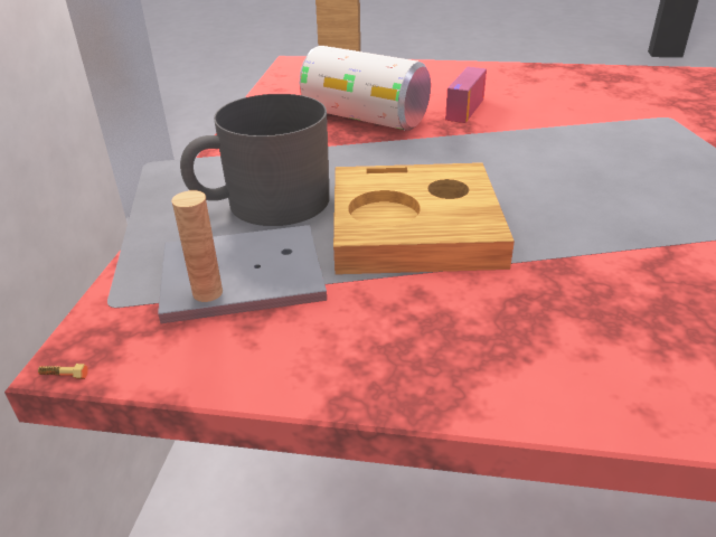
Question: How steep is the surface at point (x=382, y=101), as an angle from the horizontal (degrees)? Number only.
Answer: 85

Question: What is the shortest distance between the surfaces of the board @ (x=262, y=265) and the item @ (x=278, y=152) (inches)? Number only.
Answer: 0.7

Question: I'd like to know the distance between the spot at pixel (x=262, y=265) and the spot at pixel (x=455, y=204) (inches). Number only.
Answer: 5.9

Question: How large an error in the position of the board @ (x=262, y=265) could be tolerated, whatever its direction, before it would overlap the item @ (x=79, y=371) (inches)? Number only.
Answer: 2.0

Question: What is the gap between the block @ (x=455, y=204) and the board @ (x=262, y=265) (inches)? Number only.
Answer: 0.4

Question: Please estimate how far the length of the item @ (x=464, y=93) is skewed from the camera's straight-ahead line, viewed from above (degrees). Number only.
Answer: 25

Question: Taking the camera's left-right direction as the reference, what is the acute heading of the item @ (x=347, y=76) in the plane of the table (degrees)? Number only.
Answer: 31

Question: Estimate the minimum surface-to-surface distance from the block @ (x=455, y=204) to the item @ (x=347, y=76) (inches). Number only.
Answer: 4.0

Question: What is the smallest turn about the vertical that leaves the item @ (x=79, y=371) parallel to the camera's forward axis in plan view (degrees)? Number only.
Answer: 85

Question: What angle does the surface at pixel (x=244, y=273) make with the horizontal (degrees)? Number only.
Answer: 0

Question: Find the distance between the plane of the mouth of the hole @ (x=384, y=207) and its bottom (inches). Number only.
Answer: 0.4

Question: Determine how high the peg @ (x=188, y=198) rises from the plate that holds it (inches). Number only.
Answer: 2.7

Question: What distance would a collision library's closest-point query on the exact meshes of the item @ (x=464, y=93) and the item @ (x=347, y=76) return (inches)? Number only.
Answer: 0.6

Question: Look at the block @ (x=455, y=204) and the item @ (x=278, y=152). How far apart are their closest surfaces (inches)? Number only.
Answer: 0.2

